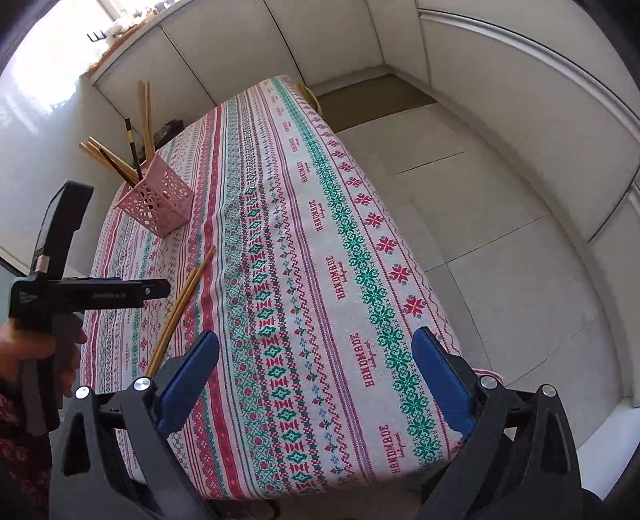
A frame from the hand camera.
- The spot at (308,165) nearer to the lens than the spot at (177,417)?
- no
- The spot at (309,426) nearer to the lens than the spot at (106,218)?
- yes
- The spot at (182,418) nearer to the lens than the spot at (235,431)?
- yes
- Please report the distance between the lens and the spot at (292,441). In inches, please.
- The depth is 6.0 in.
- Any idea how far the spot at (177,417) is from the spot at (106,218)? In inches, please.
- About 28.3 in.
